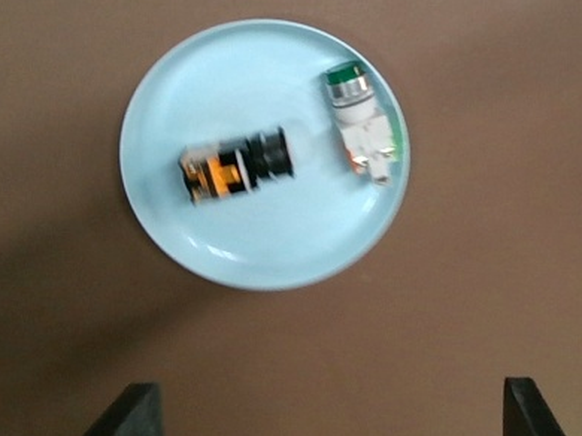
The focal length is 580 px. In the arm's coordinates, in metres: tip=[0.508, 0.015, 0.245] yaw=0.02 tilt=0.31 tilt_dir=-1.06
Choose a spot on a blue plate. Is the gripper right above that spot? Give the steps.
Blue plate: pixel (241, 78)
Going straight down, the gripper lands at: (301, 137)
Offset right in the image ≈ -0.037 m
Offset up in the image ≈ 0.043 m
Image right, in the arm's axes = (cos(yaw), sin(yaw)) = (cos(0.02), sin(0.02)) = (1.000, 0.020)
Image up, in the arm's axes = (-sin(yaw), cos(yaw)) = (-0.020, 1.000)
Move = offset right * image right + offset up * image up = -0.037 * (1.000, 0.020) + 0.043 * (-0.020, 1.000) = (-0.038, 0.042) m
Goal = tip + move = (0.508, 0.015) + (-0.038, 0.042) = (0.470, 0.057) m
Length of the move = sqrt((-0.038)^2 + 0.042^2) = 0.057 m
Lined up (within 0.02 m)? 0.057 >= 0.02, so no
